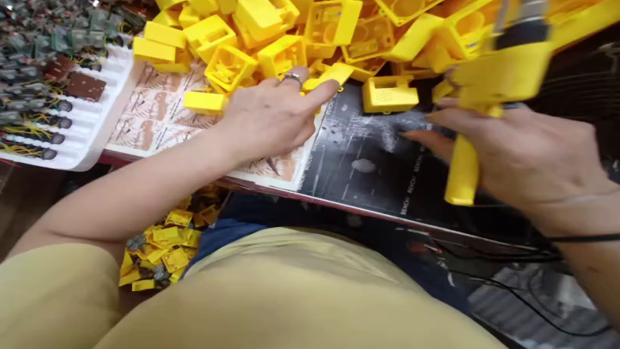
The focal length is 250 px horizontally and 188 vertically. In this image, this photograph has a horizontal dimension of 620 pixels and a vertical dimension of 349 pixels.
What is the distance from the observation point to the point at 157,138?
257mm

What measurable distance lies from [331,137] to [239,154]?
11.9 cm

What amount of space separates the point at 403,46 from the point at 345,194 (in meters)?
0.185

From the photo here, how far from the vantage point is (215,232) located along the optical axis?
398mm

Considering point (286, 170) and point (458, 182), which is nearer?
point (458, 182)

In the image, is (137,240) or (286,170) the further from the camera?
(137,240)

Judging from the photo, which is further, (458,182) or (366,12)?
(366,12)

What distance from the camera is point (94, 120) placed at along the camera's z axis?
22.3 centimetres

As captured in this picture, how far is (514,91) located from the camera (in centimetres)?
16.6

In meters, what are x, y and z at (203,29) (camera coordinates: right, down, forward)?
(-0.105, -0.197, 0.220)

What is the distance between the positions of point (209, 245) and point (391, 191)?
30.7cm

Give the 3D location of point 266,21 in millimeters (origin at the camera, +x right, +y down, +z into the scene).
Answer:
(-38, -184, 210)

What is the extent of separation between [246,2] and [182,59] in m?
0.113

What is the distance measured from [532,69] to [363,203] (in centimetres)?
17.4

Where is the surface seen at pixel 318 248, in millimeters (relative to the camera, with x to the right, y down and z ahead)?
(6, 122, 335)

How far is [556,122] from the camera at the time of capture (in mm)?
204

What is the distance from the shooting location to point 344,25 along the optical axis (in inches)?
8.76

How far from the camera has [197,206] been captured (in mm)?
506

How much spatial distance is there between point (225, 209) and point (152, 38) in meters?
0.363

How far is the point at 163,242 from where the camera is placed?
1.334 feet

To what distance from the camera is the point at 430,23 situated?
0.231 m
